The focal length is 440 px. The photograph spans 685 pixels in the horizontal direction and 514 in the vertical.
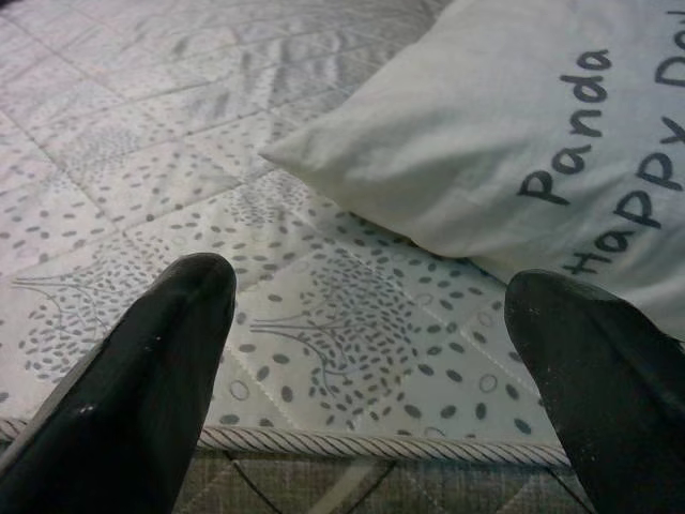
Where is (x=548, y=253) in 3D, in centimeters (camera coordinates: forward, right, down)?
(23.6, 11.0, -0.2)

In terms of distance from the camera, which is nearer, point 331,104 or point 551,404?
point 551,404

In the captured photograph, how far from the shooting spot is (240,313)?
0.245m

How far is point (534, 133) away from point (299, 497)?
0.203 meters

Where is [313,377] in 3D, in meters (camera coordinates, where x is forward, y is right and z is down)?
(0.218, -0.017, 0.060)

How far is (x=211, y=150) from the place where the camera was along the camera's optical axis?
379 millimetres

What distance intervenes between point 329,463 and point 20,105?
1.519 ft

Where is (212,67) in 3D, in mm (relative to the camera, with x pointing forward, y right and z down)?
(525, -164, -230)

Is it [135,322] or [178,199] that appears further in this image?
[178,199]

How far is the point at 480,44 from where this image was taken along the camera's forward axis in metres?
0.244

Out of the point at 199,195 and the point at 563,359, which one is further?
the point at 199,195

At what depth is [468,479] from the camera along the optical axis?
7.63 inches

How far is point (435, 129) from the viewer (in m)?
0.233

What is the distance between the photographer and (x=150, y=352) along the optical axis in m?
0.063

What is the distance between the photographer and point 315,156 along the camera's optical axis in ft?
0.843

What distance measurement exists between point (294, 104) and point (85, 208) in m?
0.236

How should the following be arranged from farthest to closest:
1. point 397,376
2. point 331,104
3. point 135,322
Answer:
point 331,104 → point 397,376 → point 135,322

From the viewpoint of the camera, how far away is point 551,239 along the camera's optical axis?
0.751 feet

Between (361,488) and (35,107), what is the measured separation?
465mm

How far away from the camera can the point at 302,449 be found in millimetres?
189

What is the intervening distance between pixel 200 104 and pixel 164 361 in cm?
43.7

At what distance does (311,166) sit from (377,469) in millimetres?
165

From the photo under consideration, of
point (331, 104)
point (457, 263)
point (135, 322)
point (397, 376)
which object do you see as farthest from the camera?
point (331, 104)
